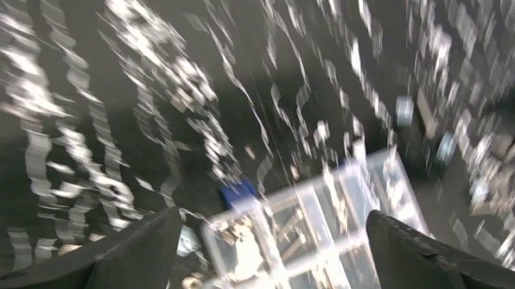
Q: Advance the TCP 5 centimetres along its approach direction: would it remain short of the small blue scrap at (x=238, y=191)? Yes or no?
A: Yes
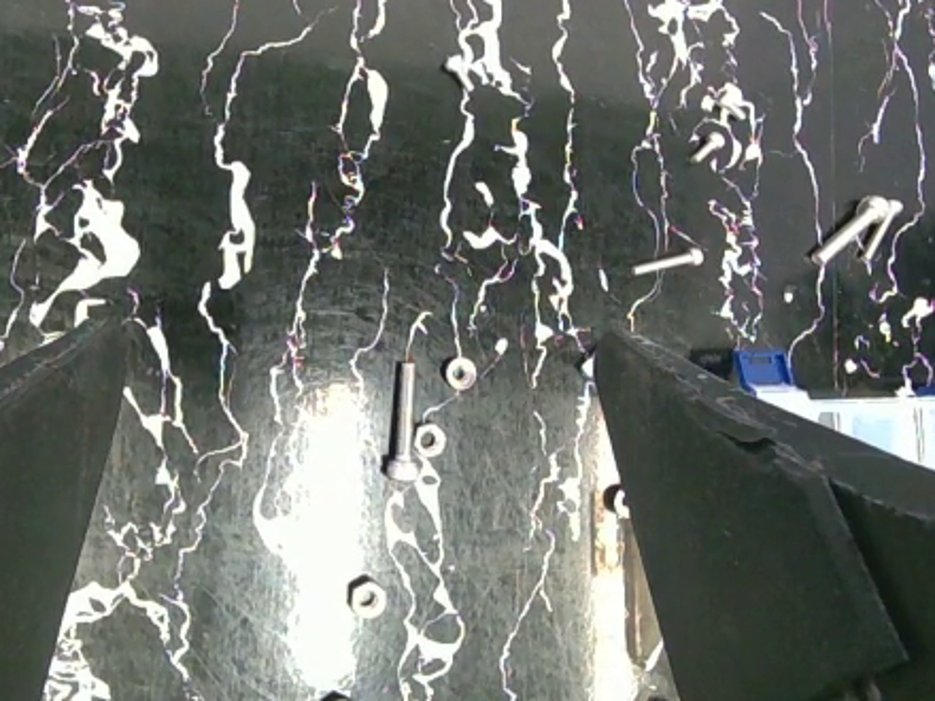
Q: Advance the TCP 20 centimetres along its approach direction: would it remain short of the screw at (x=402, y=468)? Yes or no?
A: No
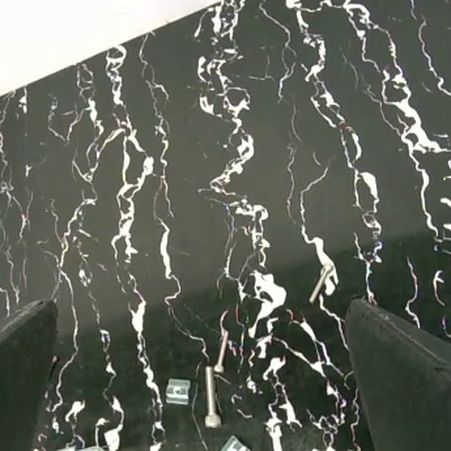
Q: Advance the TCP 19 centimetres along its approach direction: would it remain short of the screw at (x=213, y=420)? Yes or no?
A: No
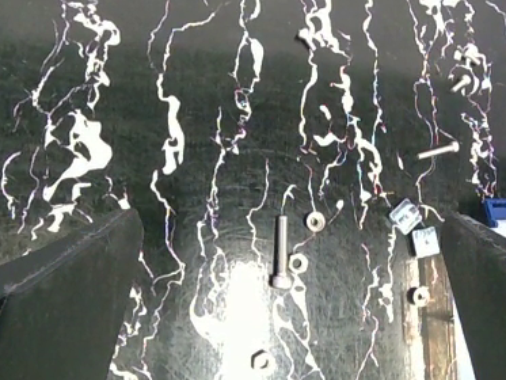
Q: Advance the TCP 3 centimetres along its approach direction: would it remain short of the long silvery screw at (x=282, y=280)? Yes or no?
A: Yes
